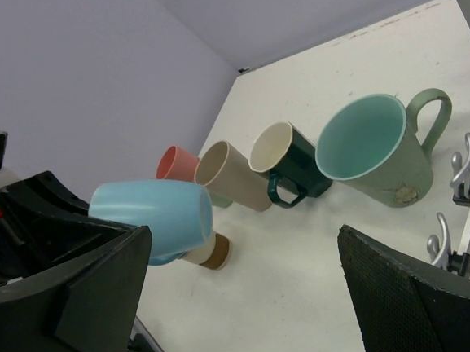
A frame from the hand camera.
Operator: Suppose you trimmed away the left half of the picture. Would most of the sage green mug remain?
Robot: Yes
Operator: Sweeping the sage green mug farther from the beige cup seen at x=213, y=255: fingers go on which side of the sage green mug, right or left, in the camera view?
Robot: Left
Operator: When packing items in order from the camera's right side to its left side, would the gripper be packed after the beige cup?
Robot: No
